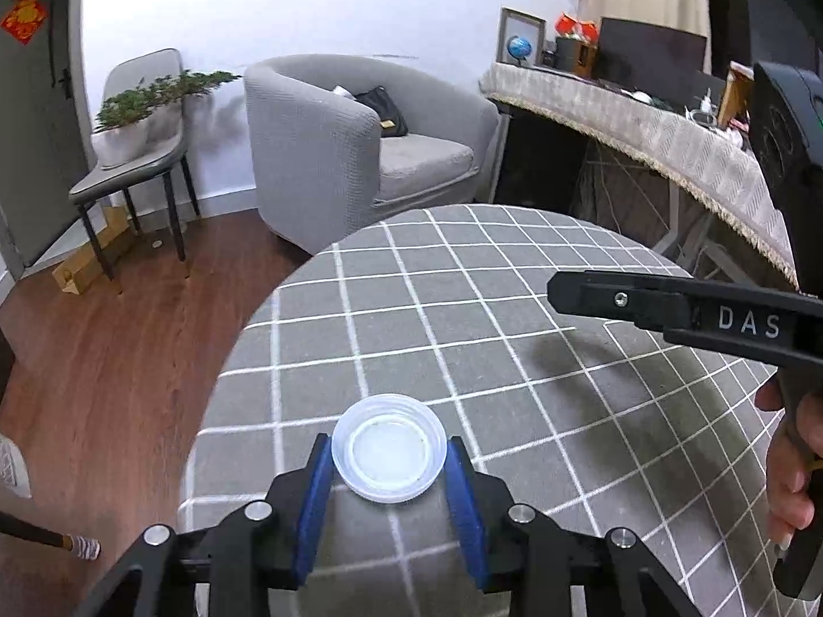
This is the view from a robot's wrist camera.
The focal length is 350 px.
The white plastic lid at pixel (390, 447) appears at a camera distance of 128 millimetres.
To fit around the white plastic lid at pixel (390, 447), the fingers should spread 41 millimetres.
Between the round grey checked table at pixel (449, 296) and the cloth-covered desk at pixel (651, 141), the one that comes first in depth is the round grey checked table.
